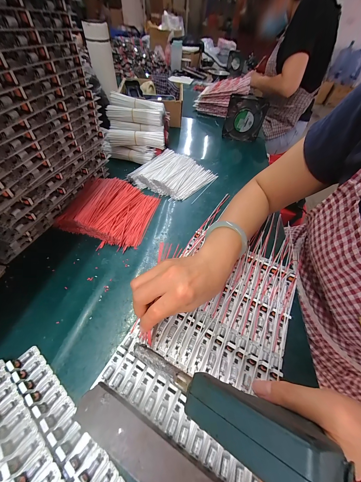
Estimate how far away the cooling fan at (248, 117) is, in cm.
59.6
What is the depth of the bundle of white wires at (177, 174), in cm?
46.5
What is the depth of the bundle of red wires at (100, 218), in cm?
36.3
